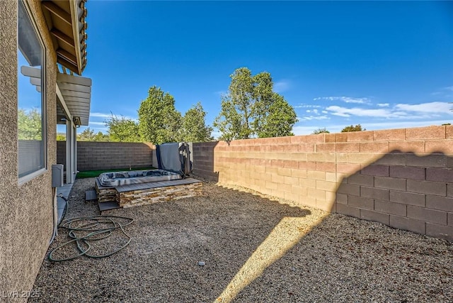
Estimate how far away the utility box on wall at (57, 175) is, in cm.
306.4
